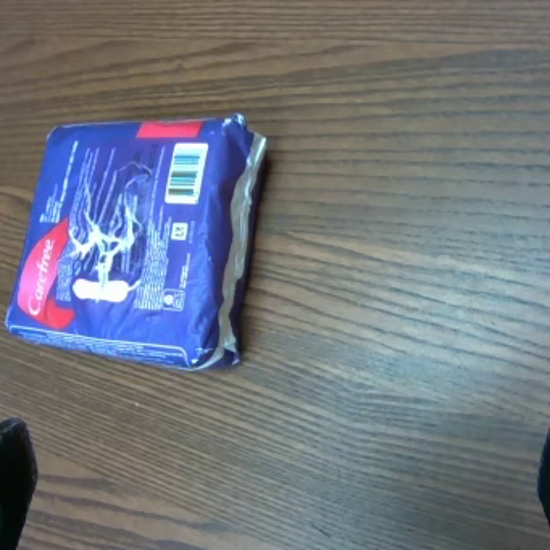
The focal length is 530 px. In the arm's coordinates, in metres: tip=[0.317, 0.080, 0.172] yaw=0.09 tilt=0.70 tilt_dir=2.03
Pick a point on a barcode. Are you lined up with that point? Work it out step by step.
Barcode: at (189, 152)
Where the gripper would land if it went straight down: (391, 400)
Offset right in the image ≈ -0.091 m
Offset up in the image ≈ 0.123 m
Image right, in the arm's axes = (cos(yaw), sin(yaw)) = (cos(0.09), sin(0.09)) = (0.996, 0.090)
Image up, in the arm's axes = (-sin(yaw), cos(yaw)) = (-0.090, 0.996)
Move = offset right × image right + offset up × image up = -0.091 × (0.996, 0.090) + 0.123 × (-0.090, 0.996) = (-0.102, 0.114) m
Target = tip + move = (0.317, 0.080) + (-0.102, 0.114) = (0.215, 0.194) m
Distance to move = √((-0.102)² + 0.114²) = 0.153 m
Lined up (within 0.02 m)? 0.153 ≥ 0.02, so no
